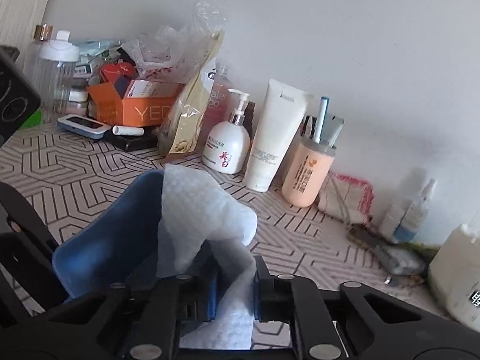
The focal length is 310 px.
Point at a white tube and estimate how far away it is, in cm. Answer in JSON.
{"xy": [285, 103], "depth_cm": 46.0}
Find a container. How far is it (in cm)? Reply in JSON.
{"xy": [57, 55], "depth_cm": 43.5}
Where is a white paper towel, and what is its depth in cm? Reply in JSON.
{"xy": [199, 211], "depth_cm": 12.4}
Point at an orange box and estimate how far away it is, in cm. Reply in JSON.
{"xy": [125, 103], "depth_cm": 49.3}
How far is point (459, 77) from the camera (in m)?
0.411
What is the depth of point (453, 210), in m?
0.470
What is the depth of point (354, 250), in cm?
43.2
